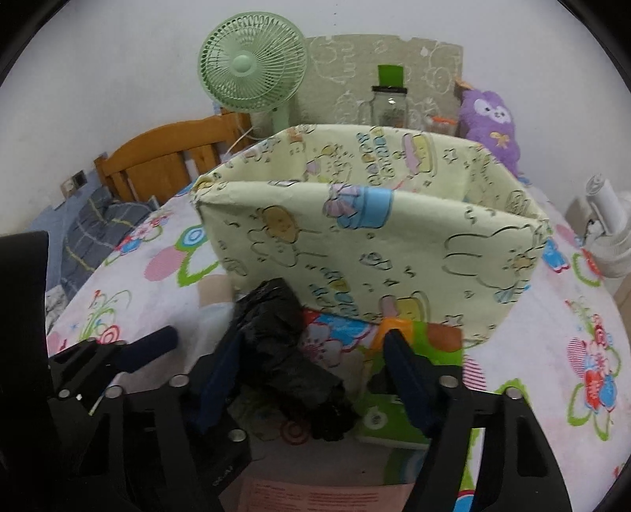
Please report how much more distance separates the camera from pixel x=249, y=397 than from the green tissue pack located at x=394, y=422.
Estimated 3.7 centimetres.

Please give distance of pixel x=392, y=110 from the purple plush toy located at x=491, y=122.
I get 21.5 centimetres.

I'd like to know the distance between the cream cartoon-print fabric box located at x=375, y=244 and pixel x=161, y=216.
They're about 35.8 centimetres apart.

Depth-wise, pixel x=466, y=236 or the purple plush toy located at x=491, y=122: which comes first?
The nearer one is pixel x=466, y=236.

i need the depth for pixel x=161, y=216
I'd estimate 32.8 centimetres.

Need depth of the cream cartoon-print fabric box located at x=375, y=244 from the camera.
10.8 centimetres, roughly.

